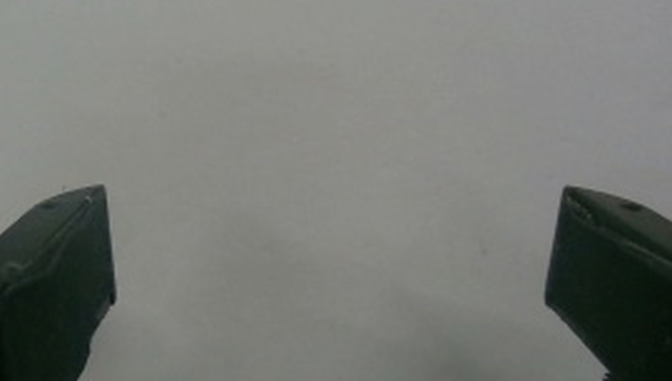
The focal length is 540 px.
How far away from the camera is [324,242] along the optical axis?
0.14 metres

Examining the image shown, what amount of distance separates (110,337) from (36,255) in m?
0.06

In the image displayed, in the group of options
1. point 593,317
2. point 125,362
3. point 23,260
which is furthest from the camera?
point 125,362

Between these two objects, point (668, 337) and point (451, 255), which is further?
point (451, 255)

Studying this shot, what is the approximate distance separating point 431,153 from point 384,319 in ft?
0.16

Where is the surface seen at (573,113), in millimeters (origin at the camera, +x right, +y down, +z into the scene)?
(69, -23, 165)

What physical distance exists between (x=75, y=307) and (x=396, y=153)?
3.81 inches

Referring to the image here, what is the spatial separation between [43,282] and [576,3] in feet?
0.61

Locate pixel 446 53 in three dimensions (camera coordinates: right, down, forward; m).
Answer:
(0.034, -0.043, 0.171)

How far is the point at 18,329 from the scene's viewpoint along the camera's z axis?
0.202 ft

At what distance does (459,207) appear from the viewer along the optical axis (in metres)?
0.14

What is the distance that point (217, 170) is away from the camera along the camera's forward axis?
0.466 feet

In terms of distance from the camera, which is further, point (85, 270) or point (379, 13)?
point (379, 13)

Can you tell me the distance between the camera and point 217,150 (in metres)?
0.14

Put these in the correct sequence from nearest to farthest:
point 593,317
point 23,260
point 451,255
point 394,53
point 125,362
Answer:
point 23,260
point 593,317
point 125,362
point 451,255
point 394,53

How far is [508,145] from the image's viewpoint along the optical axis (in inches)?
6.18

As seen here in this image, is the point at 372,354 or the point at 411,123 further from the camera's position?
the point at 411,123

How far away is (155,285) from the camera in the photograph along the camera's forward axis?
0.13 m

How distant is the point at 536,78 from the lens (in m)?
0.17

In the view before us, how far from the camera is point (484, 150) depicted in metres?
0.15

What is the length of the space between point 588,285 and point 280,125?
0.296 ft

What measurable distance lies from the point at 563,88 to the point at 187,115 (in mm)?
112

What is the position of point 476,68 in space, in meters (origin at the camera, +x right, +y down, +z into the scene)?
(0.042, -0.037, 0.170)
